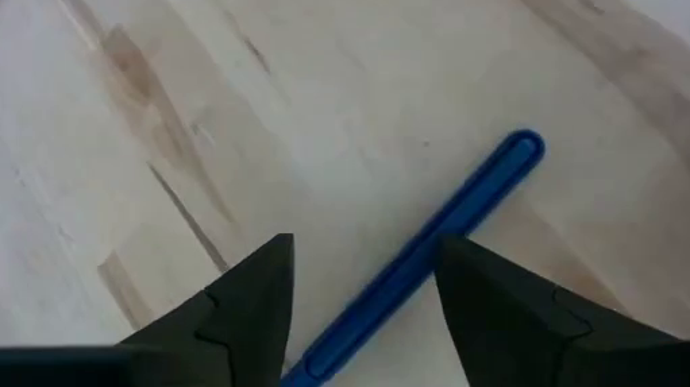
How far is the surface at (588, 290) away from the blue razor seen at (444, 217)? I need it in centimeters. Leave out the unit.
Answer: 3.9
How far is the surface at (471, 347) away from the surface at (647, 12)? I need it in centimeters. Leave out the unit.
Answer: 9.0
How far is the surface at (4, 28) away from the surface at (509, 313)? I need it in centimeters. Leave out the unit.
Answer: 21.7
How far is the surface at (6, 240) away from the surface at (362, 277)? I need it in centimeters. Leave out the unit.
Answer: 15.3
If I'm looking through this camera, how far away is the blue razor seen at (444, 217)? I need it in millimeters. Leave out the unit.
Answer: 120
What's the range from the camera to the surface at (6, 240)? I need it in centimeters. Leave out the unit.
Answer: 17.7
